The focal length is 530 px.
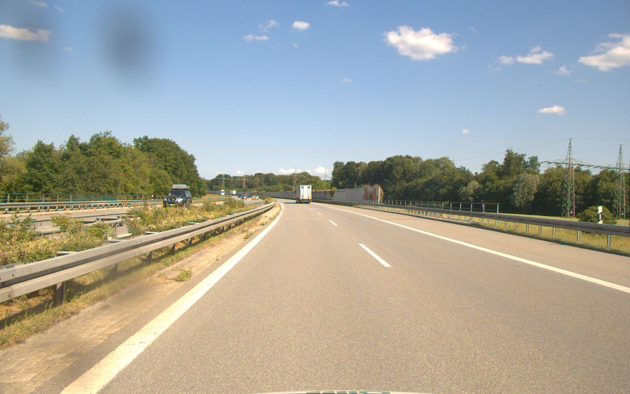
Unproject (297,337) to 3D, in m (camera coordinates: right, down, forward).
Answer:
(-0.25, 1.50, 5.81)

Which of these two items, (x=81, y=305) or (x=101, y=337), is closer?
(x=101, y=337)

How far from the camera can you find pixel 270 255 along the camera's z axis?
14082mm

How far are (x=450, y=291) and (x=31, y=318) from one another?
238 inches

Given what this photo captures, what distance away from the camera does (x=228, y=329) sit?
609 centimetres

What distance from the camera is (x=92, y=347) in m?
5.44

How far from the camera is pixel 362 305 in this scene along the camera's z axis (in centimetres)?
757

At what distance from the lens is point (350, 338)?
581 cm

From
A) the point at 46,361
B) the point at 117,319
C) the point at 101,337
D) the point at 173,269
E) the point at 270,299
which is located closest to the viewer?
the point at 46,361

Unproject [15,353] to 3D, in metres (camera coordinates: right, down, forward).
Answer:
(-3.04, 1.52, 5.29)

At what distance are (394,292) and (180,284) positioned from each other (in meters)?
3.75

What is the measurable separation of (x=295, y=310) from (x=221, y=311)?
1.00 m

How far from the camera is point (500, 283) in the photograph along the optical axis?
31.6 feet

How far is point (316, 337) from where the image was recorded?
5991mm

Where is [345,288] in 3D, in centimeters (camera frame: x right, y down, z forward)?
(44, 155, 908)

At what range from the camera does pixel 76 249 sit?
24.0 ft

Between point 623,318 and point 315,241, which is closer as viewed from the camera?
point 623,318

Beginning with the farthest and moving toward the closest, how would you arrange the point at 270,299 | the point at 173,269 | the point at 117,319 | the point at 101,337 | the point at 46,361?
1. the point at 173,269
2. the point at 270,299
3. the point at 117,319
4. the point at 101,337
5. the point at 46,361

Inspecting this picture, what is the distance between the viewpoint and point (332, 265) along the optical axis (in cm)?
1199

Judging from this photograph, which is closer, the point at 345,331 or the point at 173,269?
the point at 345,331

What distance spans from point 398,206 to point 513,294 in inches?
1757

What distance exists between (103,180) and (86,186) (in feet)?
6.95

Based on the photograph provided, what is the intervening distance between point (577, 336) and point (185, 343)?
170 inches
